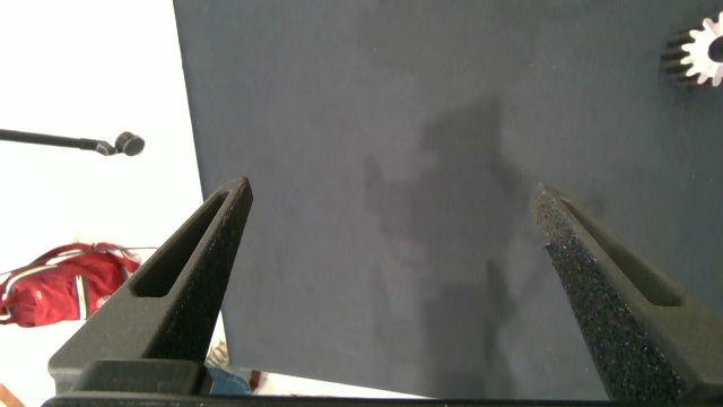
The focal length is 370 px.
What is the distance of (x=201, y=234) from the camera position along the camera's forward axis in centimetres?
9.6

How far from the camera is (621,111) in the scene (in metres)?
0.262

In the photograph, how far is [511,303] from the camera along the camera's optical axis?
317mm

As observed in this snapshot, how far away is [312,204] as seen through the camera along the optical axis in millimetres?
344

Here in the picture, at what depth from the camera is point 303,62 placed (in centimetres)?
31.5

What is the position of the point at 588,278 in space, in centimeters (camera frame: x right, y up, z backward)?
(5.8, -1.9, -9.3)

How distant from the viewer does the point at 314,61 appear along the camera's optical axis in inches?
12.31

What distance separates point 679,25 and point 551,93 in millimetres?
84

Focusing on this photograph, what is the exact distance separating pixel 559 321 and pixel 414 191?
16.5 centimetres

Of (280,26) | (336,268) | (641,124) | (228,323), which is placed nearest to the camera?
(641,124)

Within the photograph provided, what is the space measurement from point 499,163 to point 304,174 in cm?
17.0

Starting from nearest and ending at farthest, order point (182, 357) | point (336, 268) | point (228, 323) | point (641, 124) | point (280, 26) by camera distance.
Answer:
1. point (182, 357)
2. point (641, 124)
3. point (280, 26)
4. point (336, 268)
5. point (228, 323)

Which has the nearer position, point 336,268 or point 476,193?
point 476,193

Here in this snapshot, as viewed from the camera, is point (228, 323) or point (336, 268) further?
point (228, 323)

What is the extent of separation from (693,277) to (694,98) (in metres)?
0.132

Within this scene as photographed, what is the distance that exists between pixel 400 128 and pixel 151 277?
0.827 ft

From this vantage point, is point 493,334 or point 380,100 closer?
point 380,100

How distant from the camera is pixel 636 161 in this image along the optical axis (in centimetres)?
26.6

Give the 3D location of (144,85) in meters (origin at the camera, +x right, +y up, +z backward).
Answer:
(-0.217, 0.117, -0.363)

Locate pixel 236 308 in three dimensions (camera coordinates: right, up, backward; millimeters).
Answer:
(-135, -114, -397)

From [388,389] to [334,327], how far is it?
0.273 feet

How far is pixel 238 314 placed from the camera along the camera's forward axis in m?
0.398

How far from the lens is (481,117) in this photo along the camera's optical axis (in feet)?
0.945
